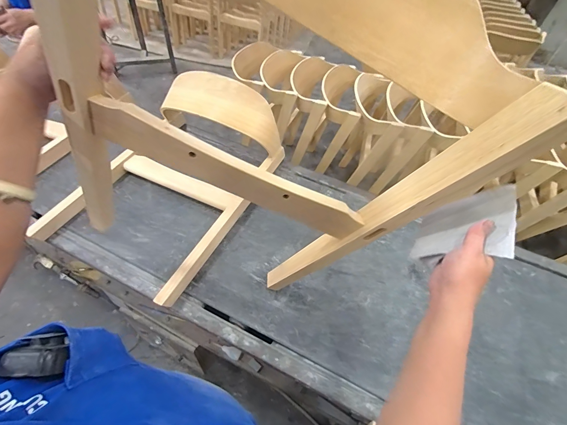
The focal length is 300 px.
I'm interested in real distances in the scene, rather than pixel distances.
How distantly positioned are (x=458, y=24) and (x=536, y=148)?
0.723ft

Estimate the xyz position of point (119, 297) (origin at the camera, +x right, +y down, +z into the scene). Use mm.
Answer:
(-565, 292, 1022)

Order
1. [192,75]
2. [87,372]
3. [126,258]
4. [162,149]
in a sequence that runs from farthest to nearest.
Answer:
[192,75] → [126,258] → [162,149] → [87,372]

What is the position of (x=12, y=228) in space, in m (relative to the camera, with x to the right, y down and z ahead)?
(-0.350, 0.020, 0.383)

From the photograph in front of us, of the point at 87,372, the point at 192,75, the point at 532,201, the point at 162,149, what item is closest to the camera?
the point at 87,372

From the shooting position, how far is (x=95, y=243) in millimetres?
926

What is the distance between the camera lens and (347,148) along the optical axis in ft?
7.362

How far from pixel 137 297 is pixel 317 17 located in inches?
40.21

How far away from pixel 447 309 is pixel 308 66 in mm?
1631

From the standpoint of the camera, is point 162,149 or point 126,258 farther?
point 126,258

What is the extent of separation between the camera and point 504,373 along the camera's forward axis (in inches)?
29.57

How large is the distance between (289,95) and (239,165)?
1.241 meters

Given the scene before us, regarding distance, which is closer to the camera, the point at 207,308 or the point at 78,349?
the point at 78,349

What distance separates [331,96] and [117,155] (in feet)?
3.899

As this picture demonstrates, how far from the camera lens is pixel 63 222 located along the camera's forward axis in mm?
964

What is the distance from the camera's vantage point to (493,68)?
0.388m

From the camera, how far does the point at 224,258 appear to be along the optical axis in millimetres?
915

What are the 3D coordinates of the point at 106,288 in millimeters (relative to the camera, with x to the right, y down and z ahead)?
(-645, 276, 1076)

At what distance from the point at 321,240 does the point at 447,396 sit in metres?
0.359

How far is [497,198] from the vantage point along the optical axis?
402mm

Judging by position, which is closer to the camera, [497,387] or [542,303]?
[497,387]

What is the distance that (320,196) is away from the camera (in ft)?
1.629

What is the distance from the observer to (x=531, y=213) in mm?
1518
